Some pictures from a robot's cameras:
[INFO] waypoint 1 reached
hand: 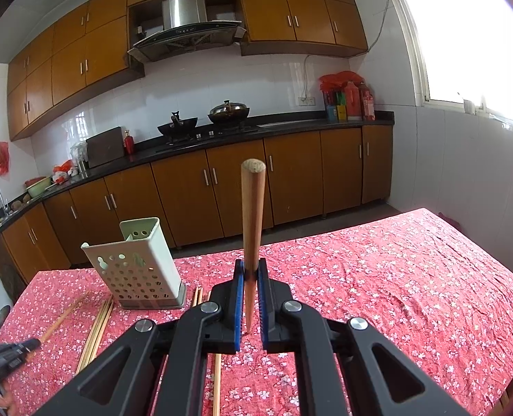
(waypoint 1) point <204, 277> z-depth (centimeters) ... 37
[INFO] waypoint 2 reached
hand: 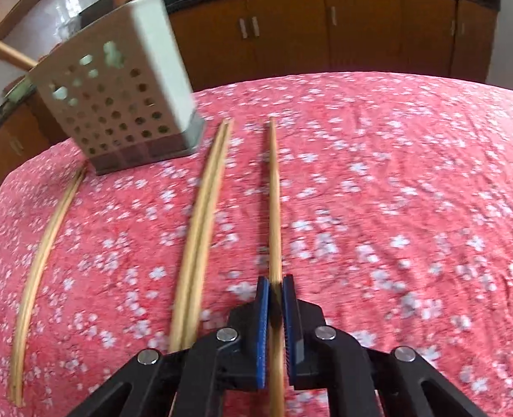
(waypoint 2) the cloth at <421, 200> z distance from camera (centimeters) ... 14
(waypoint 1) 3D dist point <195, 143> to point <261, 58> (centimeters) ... 106
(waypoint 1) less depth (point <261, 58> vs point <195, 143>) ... point <195, 143>
